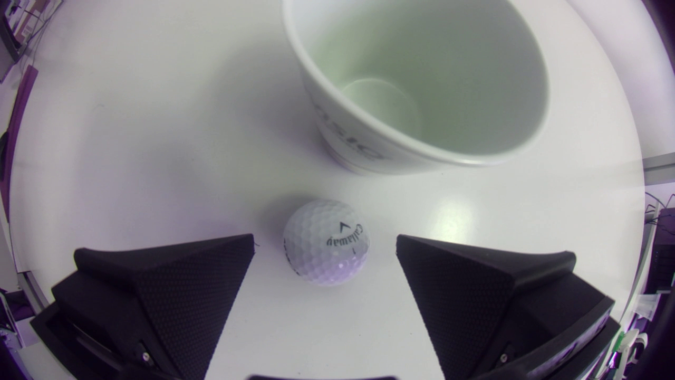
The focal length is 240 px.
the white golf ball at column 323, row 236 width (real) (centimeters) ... 3.7
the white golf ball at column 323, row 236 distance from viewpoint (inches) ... 3.8
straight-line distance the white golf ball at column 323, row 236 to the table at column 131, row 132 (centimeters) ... 17.2
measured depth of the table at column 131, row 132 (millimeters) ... 142
